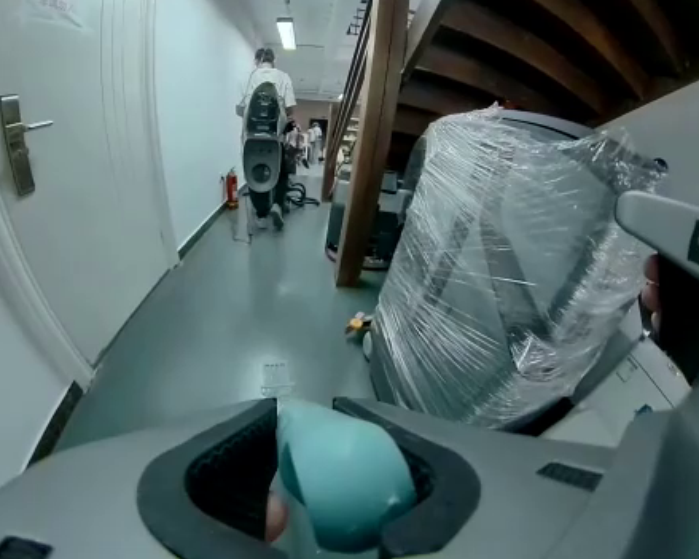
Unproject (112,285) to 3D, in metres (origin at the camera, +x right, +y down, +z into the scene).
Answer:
(-1.183, 0.027, 0.853)

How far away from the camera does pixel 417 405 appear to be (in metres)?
0.729

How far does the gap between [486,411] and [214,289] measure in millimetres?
1545

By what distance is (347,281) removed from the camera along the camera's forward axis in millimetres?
1654

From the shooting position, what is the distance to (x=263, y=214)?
228.2cm

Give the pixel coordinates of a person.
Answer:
(282, 85)

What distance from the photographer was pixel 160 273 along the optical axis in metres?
1.327

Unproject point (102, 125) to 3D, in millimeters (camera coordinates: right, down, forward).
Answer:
(-1051, -717, 610)

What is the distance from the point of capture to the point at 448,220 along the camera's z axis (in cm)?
65.2

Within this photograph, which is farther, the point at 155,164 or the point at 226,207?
the point at 226,207

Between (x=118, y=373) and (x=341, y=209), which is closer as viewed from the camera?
(x=118, y=373)

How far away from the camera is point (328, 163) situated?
304.3 cm

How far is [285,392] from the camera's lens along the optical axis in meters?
0.962

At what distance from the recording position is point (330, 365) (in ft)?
3.711

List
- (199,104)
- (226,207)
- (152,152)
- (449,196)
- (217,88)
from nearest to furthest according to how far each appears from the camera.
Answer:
(449,196) → (152,152) → (199,104) → (217,88) → (226,207)

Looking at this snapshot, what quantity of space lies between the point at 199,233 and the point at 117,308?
1.195 m

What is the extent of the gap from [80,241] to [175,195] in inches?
37.04

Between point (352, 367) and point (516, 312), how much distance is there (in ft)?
2.721
